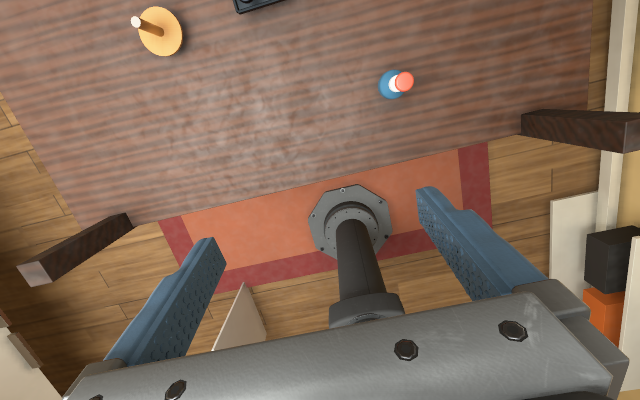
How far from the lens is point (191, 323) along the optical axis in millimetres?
118

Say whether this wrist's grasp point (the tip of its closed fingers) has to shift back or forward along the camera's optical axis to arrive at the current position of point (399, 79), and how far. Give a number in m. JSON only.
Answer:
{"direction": "forward", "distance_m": 0.360}

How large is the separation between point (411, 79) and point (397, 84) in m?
0.026

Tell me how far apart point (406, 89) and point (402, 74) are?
0.027 meters

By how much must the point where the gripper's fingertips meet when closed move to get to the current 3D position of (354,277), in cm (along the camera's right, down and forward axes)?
(12.3, 25.6, 82.5)

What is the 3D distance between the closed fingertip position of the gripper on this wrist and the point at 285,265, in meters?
1.598

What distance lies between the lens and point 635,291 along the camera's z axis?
1171 millimetres

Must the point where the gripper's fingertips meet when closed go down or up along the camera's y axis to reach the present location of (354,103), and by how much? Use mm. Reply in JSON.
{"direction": "up", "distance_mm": 237}

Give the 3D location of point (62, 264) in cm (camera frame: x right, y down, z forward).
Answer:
(-51.6, 12.9, 56.0)

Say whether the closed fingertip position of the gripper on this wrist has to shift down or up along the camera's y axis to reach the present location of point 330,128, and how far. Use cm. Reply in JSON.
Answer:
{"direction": "up", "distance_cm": 18.5}

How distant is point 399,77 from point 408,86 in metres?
0.024

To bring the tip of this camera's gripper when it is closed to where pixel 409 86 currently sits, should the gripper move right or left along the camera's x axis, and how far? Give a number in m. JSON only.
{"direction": "right", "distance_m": 0.168}

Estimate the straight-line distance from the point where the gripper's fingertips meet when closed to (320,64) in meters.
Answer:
0.558

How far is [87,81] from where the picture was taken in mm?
639

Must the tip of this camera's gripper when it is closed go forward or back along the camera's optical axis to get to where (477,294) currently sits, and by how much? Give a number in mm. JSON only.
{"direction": "back", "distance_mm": 60}

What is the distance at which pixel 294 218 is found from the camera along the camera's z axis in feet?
5.192

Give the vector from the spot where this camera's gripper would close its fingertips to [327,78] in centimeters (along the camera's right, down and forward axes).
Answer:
(1.9, -28.7, 47.1)

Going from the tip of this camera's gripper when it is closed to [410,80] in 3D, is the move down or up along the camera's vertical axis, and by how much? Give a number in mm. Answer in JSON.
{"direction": "up", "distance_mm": 236}

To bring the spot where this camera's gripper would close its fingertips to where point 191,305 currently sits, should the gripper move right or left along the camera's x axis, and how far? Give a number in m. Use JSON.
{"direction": "left", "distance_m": 0.053}

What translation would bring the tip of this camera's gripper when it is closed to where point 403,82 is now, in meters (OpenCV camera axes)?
(0.157, -0.232, 0.362)
